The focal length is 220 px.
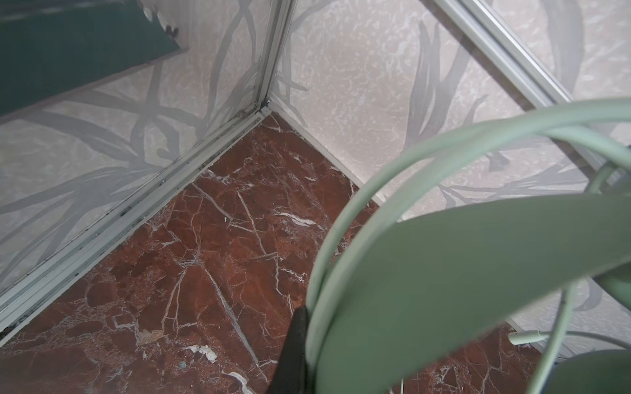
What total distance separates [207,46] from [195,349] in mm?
465

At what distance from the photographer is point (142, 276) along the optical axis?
36.6 cm

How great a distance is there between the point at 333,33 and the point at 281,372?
506 mm

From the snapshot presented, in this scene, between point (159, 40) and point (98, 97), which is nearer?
point (159, 40)

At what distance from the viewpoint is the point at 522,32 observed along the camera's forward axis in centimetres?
30.8

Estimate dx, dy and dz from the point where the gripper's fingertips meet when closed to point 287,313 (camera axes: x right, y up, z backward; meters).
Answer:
(-0.052, -0.164, -0.340)

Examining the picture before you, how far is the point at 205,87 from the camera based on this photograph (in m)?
0.425

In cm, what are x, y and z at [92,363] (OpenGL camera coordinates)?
(-31.3, -22.0, -31.1)

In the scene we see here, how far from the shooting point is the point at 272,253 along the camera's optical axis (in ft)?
1.521

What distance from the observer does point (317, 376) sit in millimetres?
64

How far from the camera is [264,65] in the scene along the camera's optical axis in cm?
52.4

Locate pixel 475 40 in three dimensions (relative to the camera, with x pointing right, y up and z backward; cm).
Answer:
(22.7, 20.5, -31.1)

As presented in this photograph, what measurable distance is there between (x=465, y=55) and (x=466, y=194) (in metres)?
0.285

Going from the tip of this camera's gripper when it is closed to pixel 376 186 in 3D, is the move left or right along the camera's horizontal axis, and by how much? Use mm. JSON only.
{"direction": "right", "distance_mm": 24}

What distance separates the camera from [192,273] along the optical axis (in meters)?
0.395

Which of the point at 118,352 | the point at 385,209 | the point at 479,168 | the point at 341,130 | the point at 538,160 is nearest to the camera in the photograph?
the point at 385,209

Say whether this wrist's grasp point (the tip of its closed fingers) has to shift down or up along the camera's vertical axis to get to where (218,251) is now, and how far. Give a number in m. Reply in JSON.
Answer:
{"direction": "down", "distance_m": 0.048}

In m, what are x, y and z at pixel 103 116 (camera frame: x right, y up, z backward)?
(-0.280, 0.099, -0.292)

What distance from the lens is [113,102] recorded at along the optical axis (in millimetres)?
291

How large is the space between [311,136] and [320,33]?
234 mm

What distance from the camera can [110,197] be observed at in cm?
40.1

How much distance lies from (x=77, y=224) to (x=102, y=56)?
1.257 feet

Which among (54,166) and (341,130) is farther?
(341,130)

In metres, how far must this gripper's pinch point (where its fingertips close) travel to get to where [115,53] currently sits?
0.194

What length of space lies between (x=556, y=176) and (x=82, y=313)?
2.648ft

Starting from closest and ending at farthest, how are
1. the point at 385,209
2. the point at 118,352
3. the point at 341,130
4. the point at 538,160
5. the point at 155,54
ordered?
the point at 385,209, the point at 155,54, the point at 118,352, the point at 538,160, the point at 341,130

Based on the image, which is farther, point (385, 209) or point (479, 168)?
point (479, 168)
